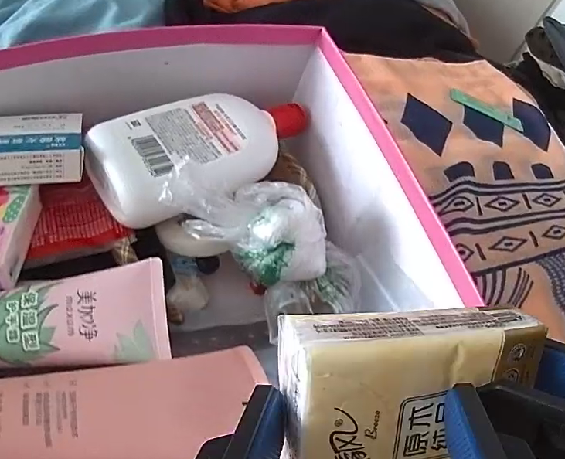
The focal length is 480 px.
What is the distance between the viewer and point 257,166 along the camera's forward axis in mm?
283

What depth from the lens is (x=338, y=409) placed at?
104mm

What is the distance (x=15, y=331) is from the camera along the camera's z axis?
0.198 meters

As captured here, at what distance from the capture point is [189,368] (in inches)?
8.15

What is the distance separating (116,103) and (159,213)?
0.315 ft

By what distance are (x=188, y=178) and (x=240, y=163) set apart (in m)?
0.046

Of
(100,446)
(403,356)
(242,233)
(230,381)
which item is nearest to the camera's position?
(403,356)

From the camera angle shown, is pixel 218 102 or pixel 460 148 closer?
pixel 218 102

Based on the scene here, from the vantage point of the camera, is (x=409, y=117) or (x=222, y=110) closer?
(x=222, y=110)

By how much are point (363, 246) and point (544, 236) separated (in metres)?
0.220

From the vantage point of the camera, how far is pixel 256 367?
0.216 m

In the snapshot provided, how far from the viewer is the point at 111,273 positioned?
0.731ft

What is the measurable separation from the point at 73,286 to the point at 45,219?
2.26 inches

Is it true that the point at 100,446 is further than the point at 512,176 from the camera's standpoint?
No

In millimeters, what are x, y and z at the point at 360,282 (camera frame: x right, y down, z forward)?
(44, 30, 263)

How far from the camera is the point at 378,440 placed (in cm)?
10.7

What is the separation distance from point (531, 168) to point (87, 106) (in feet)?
1.398

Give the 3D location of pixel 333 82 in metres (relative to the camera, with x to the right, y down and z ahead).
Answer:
(0.030, -0.095, 0.295)

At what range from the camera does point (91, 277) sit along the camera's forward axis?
0.718ft

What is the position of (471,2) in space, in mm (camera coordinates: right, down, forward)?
(775, -1016, 1796)

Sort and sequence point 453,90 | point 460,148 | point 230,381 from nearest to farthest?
1. point 230,381
2. point 460,148
3. point 453,90

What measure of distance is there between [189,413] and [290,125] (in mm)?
205

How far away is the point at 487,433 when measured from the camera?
0.281ft
